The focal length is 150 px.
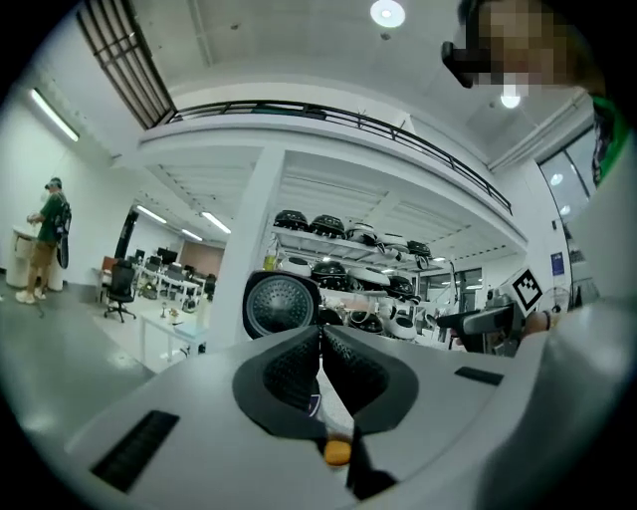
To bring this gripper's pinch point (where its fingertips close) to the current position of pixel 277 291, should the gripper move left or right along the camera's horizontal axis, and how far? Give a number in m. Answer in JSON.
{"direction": "left", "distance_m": 0.157}

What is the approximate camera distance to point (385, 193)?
6.818 ft

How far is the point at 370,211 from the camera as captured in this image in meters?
2.612

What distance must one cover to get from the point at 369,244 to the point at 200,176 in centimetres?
301.9

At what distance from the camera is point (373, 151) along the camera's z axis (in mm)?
1415

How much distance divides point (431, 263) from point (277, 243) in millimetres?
1707

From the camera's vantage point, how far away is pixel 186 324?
1.186 m

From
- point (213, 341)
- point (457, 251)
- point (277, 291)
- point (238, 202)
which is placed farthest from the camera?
point (457, 251)

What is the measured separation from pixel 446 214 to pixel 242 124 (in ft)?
10.630

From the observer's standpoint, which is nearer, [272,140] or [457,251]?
[272,140]

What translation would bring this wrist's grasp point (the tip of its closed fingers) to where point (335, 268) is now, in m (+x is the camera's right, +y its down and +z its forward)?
(0.132, 0.065, 1.151)

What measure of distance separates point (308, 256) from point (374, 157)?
1367mm

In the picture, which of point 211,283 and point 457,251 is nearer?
point 457,251

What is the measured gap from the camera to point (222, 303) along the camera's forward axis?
93.5 cm

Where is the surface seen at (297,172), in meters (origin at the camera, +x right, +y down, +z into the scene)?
(-0.313, -1.153, 1.964)

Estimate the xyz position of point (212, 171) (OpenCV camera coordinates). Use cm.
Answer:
(-176.0, -136.5, 199.9)

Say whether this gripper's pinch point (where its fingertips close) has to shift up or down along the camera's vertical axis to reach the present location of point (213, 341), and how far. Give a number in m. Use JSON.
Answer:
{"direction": "down", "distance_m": 0.574}

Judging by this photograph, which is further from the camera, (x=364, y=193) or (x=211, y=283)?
(x=211, y=283)

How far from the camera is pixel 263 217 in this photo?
1.131 m

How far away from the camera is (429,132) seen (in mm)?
2351

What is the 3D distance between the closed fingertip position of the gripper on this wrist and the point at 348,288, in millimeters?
1243

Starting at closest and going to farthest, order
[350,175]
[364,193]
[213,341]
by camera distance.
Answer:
[213,341], [350,175], [364,193]

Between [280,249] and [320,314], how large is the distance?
0.920 metres

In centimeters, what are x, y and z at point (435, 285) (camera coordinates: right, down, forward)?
(501.6, 133.8, 551.6)

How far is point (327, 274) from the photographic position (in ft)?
3.938

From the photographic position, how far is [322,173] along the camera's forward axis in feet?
6.273

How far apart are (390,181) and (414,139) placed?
148.8cm
